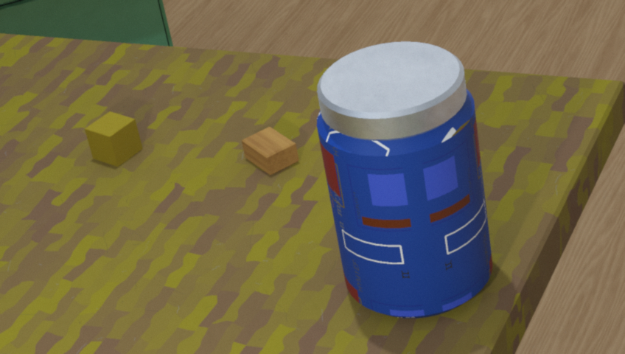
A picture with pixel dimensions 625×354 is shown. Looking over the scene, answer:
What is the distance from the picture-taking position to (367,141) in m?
0.666

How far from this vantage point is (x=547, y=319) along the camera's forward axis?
2.080 meters

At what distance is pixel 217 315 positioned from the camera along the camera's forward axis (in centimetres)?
74.7

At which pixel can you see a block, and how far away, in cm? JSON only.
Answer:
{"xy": [270, 150], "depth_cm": 84.6}

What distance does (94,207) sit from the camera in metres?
0.851

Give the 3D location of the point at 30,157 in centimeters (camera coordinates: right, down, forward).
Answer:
(-17.4, -1.2, 91.0)

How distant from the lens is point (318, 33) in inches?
115.03

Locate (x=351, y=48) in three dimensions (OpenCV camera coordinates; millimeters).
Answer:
(75, -249, 2848)

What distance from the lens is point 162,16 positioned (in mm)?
2274

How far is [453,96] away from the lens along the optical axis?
66.5 centimetres

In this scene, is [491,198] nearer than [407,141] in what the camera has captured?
No

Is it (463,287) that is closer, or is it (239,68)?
(463,287)

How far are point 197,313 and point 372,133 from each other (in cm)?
15.3

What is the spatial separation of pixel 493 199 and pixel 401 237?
4.82 inches

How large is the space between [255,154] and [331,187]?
0.527 feet

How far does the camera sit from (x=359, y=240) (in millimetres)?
699

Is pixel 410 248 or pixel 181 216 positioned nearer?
pixel 410 248

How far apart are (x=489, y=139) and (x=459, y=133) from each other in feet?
0.584
